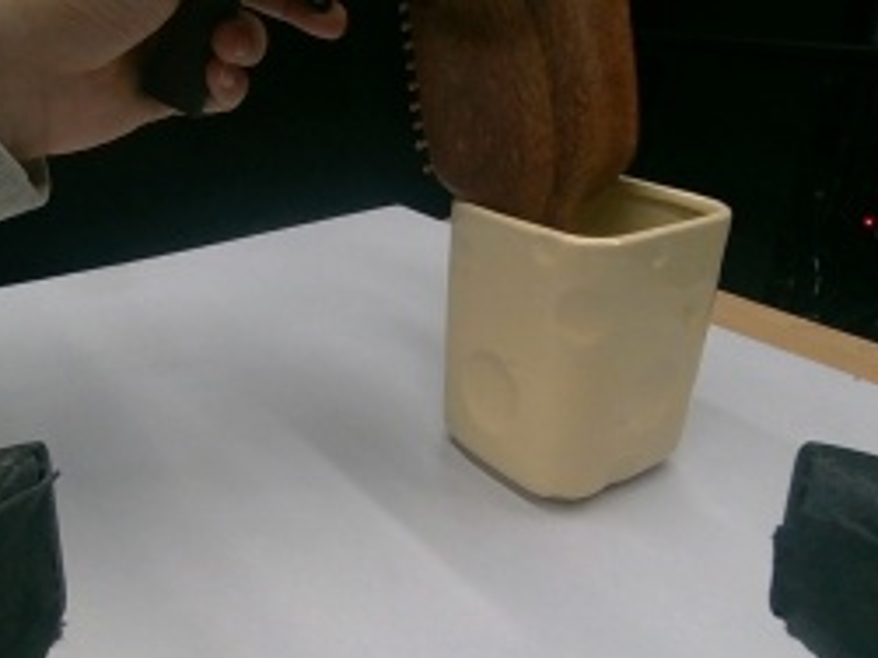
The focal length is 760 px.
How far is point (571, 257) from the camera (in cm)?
24.7
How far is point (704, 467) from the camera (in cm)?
32.4
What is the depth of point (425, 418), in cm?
36.4
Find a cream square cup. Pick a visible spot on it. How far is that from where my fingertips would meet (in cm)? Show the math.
Where the fingertips would meet: at (412, 464), depth ≈ 11.2 cm
Cream square cup: at (578, 309), depth ≈ 25.5 cm
Ahead = object depth - fingertip depth = 25.5 - 11.2 = 14.3 cm
Right of the fingertips ≈ 6.7 cm
Down from the fingertips ≈ -4.3 cm
Total distance = sqrt(ahead^2 + right^2 + down^2) = sqrt(14.3^2 + 6.7^2 + (-4.3)^2) = 16.4 cm
